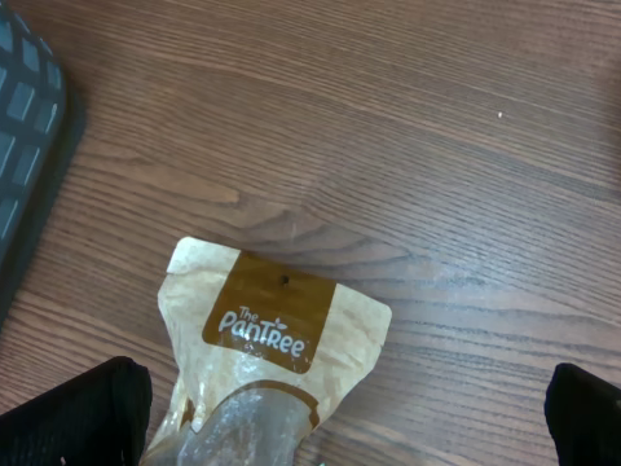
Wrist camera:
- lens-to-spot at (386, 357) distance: 28.8 cm
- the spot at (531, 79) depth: 30.1 cm
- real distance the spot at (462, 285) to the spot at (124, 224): 25.0 cm
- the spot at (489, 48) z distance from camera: 30.8 cm
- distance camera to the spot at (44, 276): 32.5 cm
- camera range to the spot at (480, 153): 29.8 cm
